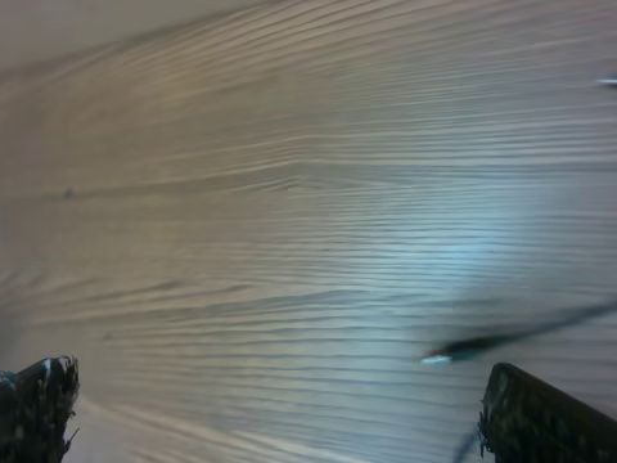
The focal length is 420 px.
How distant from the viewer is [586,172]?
0.893 ft

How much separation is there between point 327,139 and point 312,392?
199 millimetres

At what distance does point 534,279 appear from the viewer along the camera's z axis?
10.86 inches

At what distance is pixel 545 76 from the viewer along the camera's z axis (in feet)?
0.941

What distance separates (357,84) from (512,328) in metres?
0.211

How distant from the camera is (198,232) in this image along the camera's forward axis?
1.232ft

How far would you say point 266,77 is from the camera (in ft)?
1.204

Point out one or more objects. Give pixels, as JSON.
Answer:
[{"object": "cables", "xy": [478, 344]}]

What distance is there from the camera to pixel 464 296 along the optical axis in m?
0.290

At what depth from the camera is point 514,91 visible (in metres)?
0.293

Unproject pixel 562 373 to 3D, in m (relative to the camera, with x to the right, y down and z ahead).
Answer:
(0.156, 0.087, 0.264)

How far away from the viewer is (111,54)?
44.4 centimetres

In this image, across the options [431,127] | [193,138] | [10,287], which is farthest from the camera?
[10,287]

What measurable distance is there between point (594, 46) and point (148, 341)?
0.415m

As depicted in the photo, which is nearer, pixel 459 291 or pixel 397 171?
pixel 459 291

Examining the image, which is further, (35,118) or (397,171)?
(35,118)

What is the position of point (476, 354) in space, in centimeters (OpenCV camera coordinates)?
(11.1, 8.2, 28.3)

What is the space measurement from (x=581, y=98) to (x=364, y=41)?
15.9 cm
